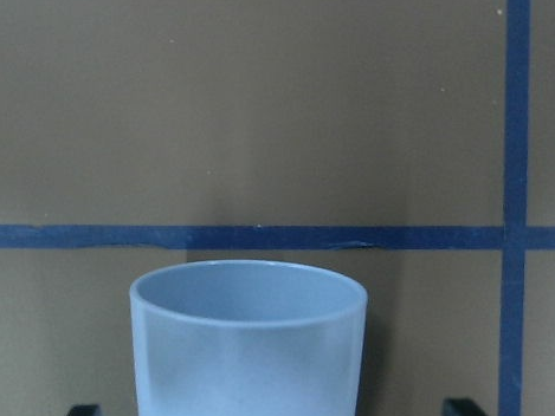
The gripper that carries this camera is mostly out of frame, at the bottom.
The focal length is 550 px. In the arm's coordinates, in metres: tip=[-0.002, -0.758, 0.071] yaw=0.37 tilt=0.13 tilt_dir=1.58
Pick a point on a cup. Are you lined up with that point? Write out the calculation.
Cup: pixel (246, 344)
Where the gripper would land: (268, 413)
Offset right in the image ≈ -0.006 m
Offset up in the image ≈ 0.021 m
Image right, in the arm's axes = (cos(yaw), sin(yaw)) = (cos(0.37), sin(0.37)) = (0.932, 0.362)
Image up, in the arm's axes = (-sin(yaw), cos(yaw)) = (-0.362, 0.932)
Move = offset right * image right + offset up * image up = -0.006 * (0.932, 0.362) + 0.021 * (-0.362, 0.932) = (-0.013, 0.017) m
Goal = tip + move = (-0.002, -0.758) + (-0.013, 0.017) = (-0.015, -0.741) m
Distance to move = sqrt((-0.013)^2 + 0.017^2) = 0.021 m
Lined up (within 0.02 m)? 0.021 >= 0.02, so no
